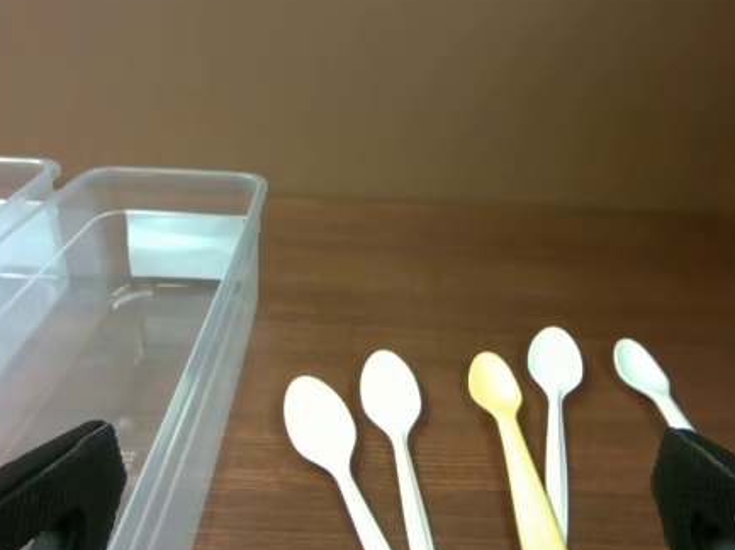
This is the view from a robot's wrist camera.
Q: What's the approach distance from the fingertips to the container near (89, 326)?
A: 25.8 centimeters.
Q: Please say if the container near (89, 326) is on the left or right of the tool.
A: Left.
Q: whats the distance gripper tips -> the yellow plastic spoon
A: 27.7 centimeters.
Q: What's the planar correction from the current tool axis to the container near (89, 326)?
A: Left 21.3 centimeters; down 13.9 centimeters.
